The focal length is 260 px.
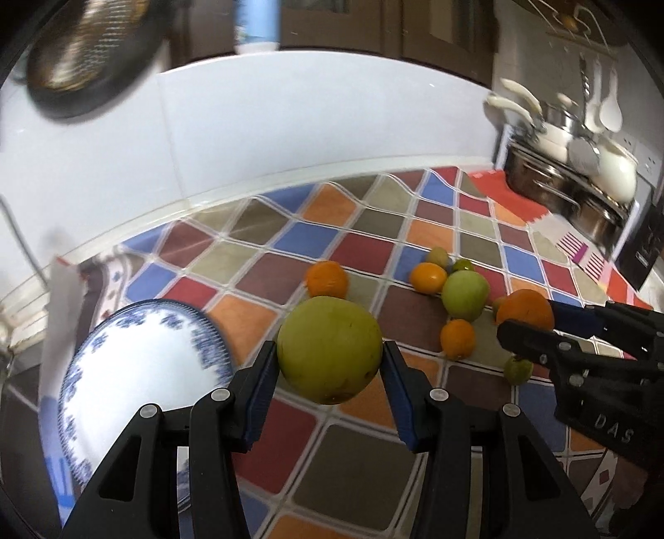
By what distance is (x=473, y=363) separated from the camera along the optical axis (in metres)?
0.191

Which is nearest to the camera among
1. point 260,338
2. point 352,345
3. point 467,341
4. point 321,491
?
point 352,345

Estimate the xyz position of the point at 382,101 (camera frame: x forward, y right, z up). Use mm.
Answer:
(331, 86, 293)

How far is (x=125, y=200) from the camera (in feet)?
0.830

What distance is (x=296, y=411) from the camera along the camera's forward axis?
168 mm

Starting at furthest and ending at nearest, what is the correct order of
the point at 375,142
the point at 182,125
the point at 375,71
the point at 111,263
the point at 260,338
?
the point at 375,142 → the point at 375,71 → the point at 111,263 → the point at 182,125 → the point at 260,338

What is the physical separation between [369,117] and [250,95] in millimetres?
190

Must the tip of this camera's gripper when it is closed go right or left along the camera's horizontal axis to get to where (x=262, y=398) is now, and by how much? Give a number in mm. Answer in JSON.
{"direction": "left", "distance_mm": 24}

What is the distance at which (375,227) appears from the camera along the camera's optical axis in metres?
0.344

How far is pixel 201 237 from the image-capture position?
0.316 meters

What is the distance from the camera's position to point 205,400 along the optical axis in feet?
0.226

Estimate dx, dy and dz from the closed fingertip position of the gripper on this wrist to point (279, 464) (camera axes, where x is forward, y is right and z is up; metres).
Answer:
(0.008, -0.033, -0.089)

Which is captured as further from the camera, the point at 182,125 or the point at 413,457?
the point at 182,125

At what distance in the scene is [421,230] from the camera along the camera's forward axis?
0.341 m

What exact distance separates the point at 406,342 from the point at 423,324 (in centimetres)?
2.8

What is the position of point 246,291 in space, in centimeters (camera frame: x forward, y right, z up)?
(25.8, -8.6, -1.0)

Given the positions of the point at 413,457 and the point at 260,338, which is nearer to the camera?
the point at 413,457

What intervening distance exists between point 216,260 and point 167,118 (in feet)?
0.655

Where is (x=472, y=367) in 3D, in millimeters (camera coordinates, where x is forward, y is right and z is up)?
(189, 125, -74)

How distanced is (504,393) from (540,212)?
1.639 ft

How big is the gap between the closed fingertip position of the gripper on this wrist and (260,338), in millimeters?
106

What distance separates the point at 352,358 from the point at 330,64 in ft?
1.223

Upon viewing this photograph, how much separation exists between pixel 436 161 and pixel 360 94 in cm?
22.7

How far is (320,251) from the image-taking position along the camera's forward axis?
1.000 feet

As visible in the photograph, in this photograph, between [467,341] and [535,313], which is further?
[467,341]

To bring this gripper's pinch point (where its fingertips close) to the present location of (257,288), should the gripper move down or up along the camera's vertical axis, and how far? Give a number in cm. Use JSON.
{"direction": "up", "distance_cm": 2.8}

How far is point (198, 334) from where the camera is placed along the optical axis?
203mm
